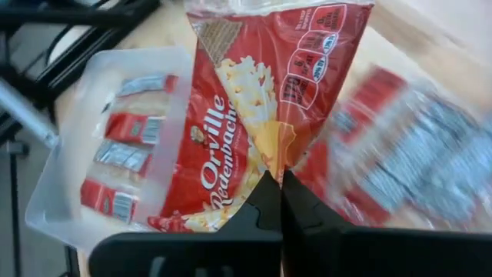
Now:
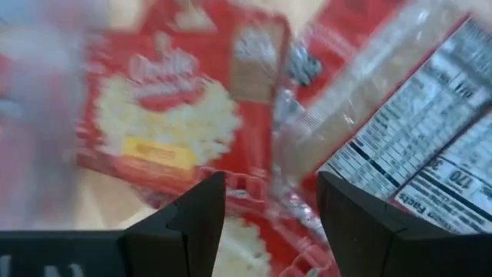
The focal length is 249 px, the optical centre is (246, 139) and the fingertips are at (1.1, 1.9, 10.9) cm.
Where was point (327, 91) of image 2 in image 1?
[361, 136]
